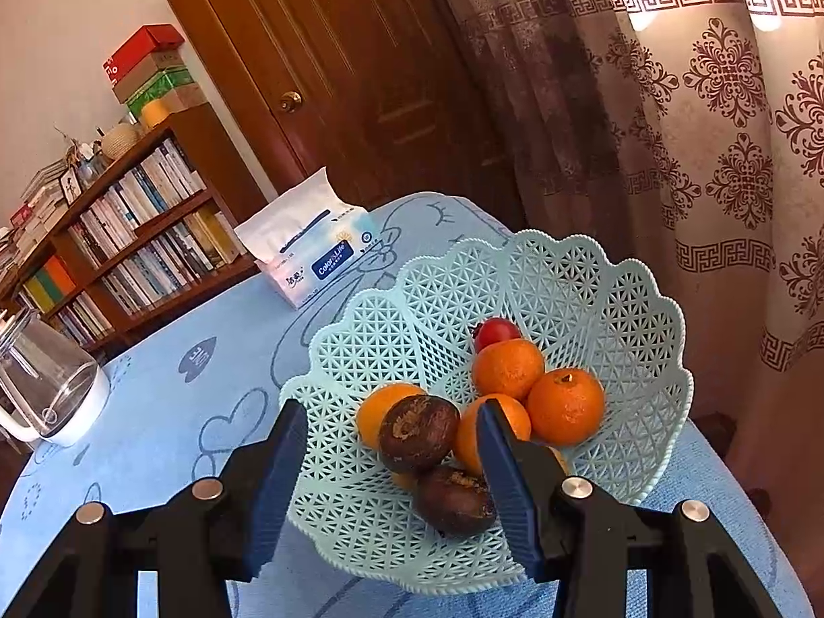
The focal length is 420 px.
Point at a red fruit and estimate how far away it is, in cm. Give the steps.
Location: (495, 330)
Edges: (473, 338), (515, 324)
Size in pixels = sqrt((515 - 473)^2 + (338 - 324)^2) = 44 px
Physical size: about 2.7 cm
Distance from the camera = focal length * physical size / size in pixels = 420 * 2.7 / 44 = 25.8 cm
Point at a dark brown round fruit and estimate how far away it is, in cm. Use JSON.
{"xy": [417, 434], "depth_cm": 18.1}
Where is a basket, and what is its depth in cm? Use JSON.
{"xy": [604, 318], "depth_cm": 21.1}
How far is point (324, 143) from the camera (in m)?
1.277
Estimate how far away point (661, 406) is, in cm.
14.5
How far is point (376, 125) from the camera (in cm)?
123.4
